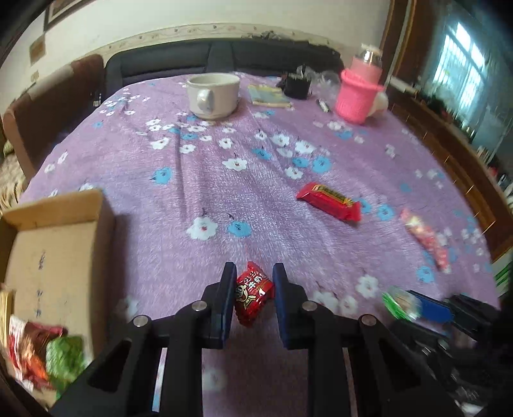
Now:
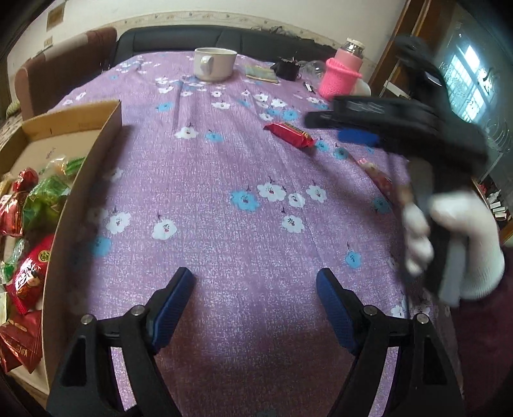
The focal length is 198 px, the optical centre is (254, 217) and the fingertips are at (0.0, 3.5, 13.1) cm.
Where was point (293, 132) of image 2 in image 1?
[333, 202]
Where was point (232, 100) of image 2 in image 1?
[248, 152]
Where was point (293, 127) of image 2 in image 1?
[333, 193]
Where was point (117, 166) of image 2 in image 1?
[127, 294]
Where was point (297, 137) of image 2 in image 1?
[339, 208]
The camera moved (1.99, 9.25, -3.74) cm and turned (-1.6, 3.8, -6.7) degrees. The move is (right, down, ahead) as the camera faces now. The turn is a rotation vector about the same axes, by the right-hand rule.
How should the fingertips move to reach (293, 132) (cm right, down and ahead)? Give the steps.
Same point in image 1: (333, 202)
Lens distortion: too large to triangulate
Depth by eye: about 22.1 cm
Right of the camera: about 4.7 cm
Down from the camera: about -10.3 cm
Offset = (right, down, depth) - fingertips = (4.7, -10.3, 22.1) - (0.0, 3.5, 13.1) = (4.7, -13.8, 9.0) cm
Between the fingers? no
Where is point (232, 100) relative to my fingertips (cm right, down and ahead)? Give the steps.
Same point in image 1: (248, 152)
Lens distortion: too large to triangulate
Depth by eye: about 26.1 cm
Right of the camera: about -3.2 cm
Down from the camera: about -17.6 cm
Offset = (right, down, depth) - fingertips = (-3.2, -17.6, 26.1) - (0.0, 3.5, 13.1) = (-3.2, -21.1, 13.0) cm
Between the fingers? no
